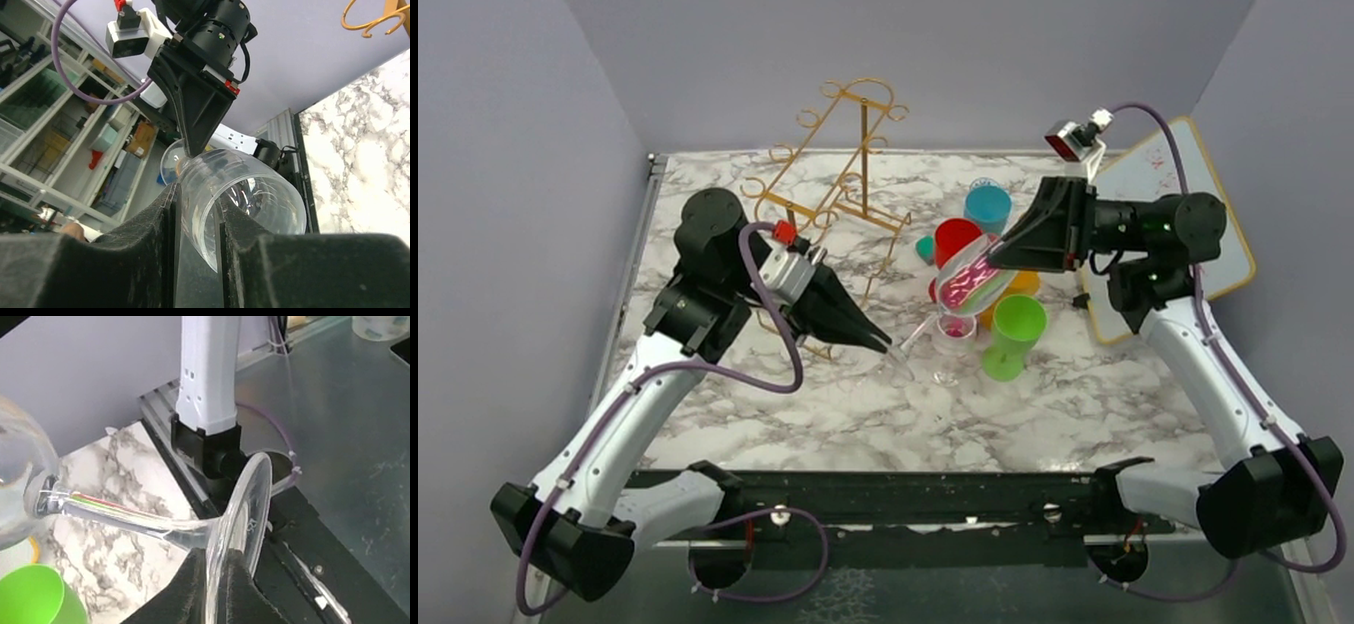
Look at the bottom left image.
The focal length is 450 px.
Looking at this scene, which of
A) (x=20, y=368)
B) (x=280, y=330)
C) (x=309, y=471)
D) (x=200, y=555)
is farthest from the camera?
(x=280, y=330)

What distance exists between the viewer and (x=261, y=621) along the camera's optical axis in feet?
0.28

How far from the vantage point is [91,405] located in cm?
85.2

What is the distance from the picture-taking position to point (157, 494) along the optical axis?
707 mm

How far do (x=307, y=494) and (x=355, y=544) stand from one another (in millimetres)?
106

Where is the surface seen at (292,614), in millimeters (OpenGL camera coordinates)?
(105, -173, -523)

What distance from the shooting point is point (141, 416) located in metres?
0.91

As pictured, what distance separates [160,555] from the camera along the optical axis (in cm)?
62.5

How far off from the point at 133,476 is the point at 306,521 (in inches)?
11.64

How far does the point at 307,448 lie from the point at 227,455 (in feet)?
0.67

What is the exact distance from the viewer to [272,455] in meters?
0.71

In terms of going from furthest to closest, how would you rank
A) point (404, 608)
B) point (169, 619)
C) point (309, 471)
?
point (309, 471) > point (404, 608) > point (169, 619)

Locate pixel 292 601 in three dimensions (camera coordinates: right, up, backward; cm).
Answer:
(10.6, -16.0, -53.3)

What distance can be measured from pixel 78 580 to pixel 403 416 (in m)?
0.55

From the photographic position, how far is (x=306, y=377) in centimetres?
82.1

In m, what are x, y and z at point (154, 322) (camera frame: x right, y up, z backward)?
(-0.086, 0.255, -0.809)

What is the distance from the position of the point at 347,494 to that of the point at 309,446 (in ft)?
0.37

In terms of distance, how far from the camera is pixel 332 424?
724 mm

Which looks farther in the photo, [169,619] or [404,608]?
[404,608]

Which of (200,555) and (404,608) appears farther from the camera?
(404,608)

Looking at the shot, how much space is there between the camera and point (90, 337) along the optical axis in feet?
2.55

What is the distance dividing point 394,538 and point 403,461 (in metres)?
0.14

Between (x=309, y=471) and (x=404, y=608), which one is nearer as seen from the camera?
(x=404, y=608)
